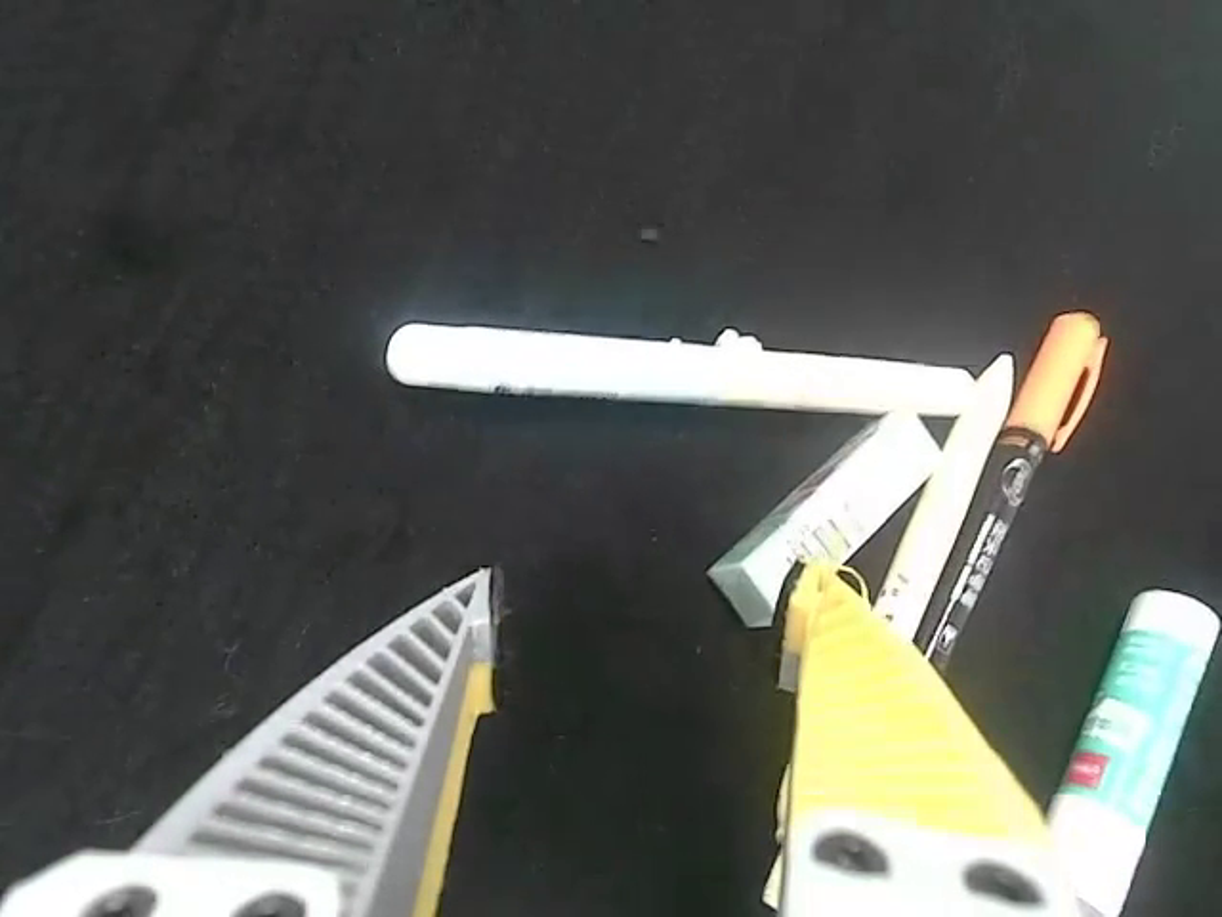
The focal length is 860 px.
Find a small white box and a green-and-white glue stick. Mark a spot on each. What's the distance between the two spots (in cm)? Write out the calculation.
Small white box: at (842, 505), depth ≈ 18.4 cm
Green-and-white glue stick: at (1100, 812), depth ≈ 19.6 cm
Gap across the image ≈ 9.4 cm
Depth gap = 19.6 − 18.4 = 1.2 cm
Distance = √(gap across the image² + depth gap²) = √(9.4² + 1.2²) = 9.5 cm
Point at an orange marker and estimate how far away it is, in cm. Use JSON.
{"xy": [1062, 377], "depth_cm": 21.3}
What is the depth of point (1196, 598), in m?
0.232
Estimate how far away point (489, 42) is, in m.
0.197
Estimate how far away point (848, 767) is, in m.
0.089
